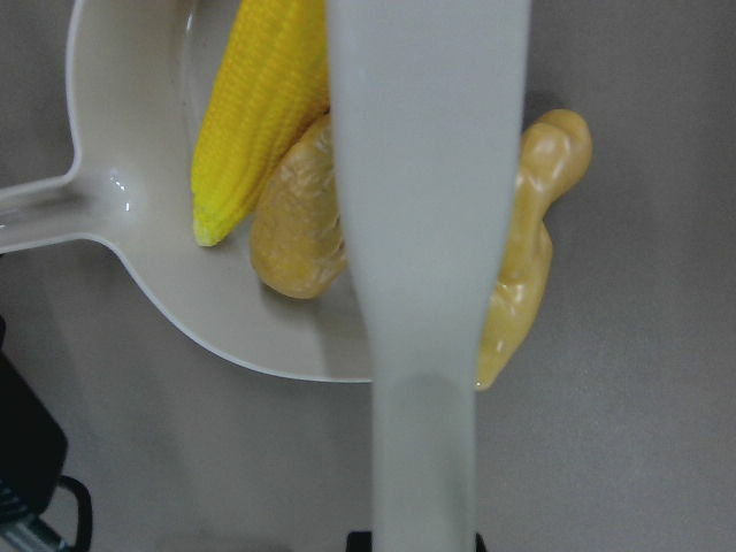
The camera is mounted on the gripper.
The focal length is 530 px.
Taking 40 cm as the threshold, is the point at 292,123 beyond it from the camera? no
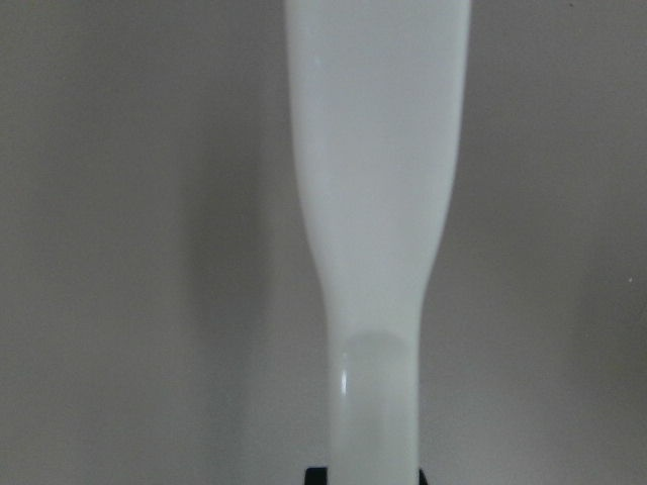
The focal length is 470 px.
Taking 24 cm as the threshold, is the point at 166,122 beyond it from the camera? yes
